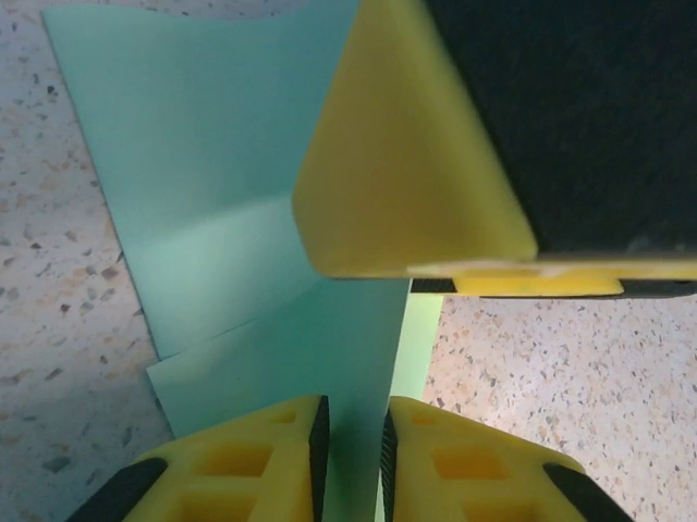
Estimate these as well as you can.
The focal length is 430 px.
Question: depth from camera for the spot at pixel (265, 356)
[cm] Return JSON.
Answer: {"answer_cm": 11.0}

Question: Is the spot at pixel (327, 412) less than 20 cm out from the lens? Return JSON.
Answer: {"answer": true}

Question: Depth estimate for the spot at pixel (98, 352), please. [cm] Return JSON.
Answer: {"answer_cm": 9.3}

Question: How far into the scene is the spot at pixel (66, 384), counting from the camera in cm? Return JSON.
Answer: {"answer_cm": 8.9}

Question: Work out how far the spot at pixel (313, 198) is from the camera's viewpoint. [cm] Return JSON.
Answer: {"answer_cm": 6.6}

